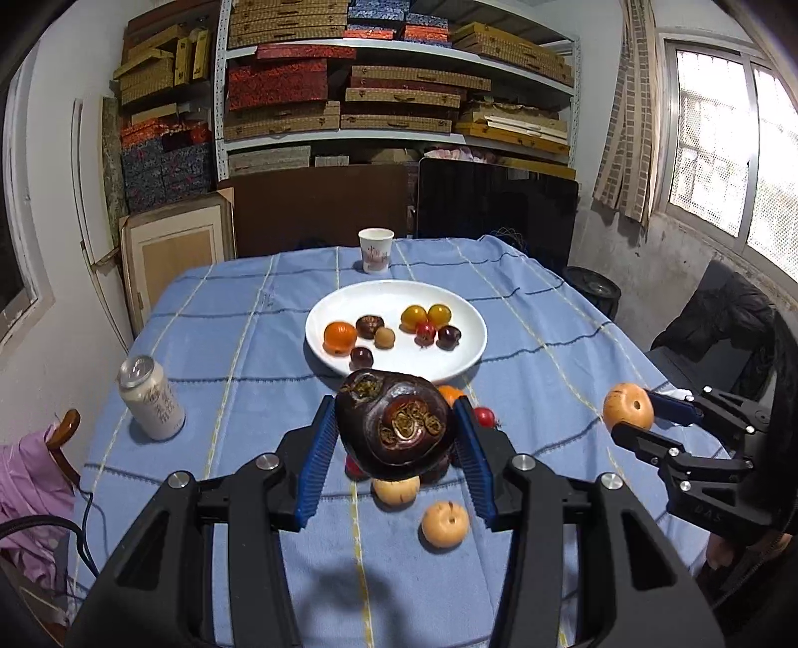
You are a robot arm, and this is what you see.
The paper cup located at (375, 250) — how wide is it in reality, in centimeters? 6.2 centimeters
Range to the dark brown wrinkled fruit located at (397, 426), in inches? 4.0 inches
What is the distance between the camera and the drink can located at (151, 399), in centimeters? 24.5 centimeters
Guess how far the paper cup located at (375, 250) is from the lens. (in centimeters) 60.8 centimeters
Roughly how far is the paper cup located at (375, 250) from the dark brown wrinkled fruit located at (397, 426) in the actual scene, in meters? 0.542 meters
